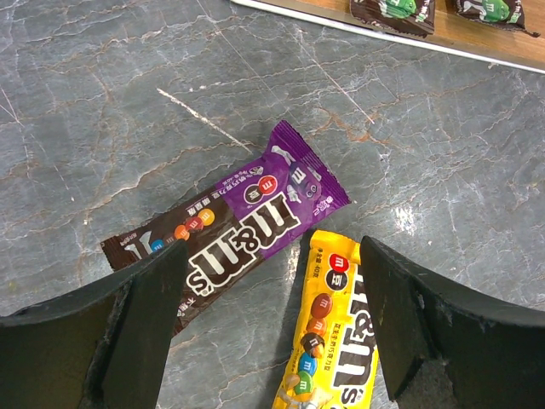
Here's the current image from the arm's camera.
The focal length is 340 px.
you're the gripper. is the purple bag at pixel (x=256, y=210) less than 8 cm from your fingertips? True or false?
True

you're the gripper. is the yellow bag at pixel (x=329, y=374) less than 20 cm from your fingertips? True or false?
True

